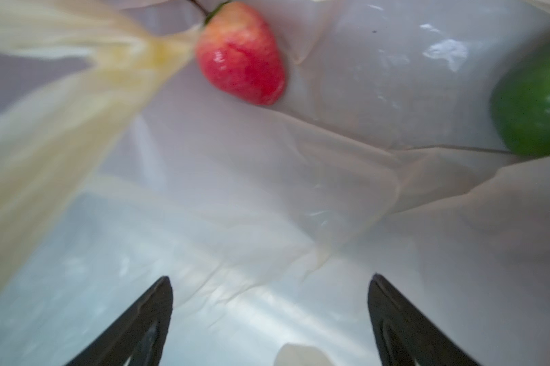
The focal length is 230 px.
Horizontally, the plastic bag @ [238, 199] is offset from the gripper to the left.
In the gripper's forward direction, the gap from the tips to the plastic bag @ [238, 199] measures 11.7 cm.
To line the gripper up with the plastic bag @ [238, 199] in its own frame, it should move 2.5 cm to the left and 4.4 cm down.
